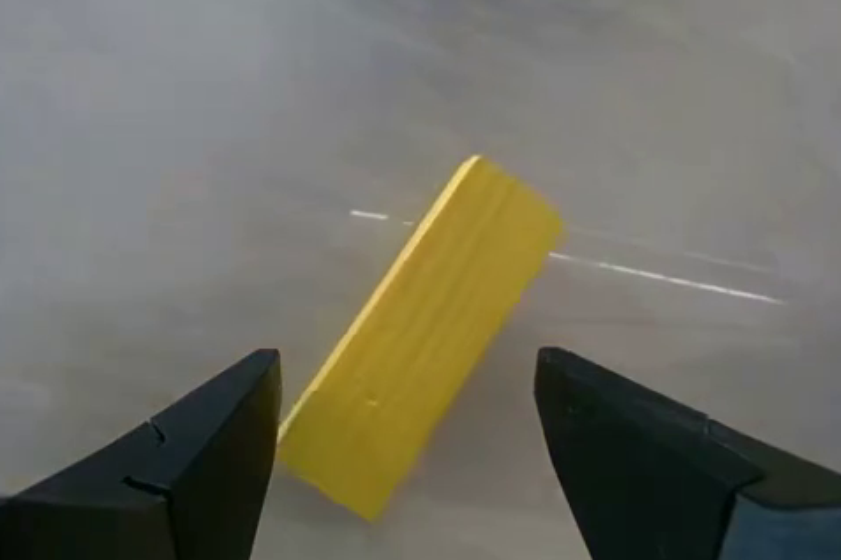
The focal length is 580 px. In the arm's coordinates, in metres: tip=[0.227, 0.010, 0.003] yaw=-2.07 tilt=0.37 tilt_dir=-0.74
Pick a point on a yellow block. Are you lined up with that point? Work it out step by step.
Yellow block: at (422, 328)
Where the gripper would land: (423, 377)
Error right in the picture: about -0.002 m
Error up in the picture: about 0.009 m
Picture right, in the arm's axes = (cos(yaw), sin(yaw)) = (cos(-2.07), sin(-2.07)) = (-0.479, -0.878)
Picture up, in the arm's axes = (-sin(yaw), cos(yaw)) = (0.878, -0.479)
Move = error right * picture right + error up * picture up = -0.002 * (-0.479, -0.878) + 0.009 * (0.878, -0.479) = (0.009, -0.003) m
Goal = tip + move = (0.227, 0.010) + (0.009, -0.003) = (0.236, 0.007) m
Distance to move = sqrt(0.009^2 + (-0.003)^2) = 0.009 m
Lined up (within 0.02 m)? 0.009 < 0.02, so yes
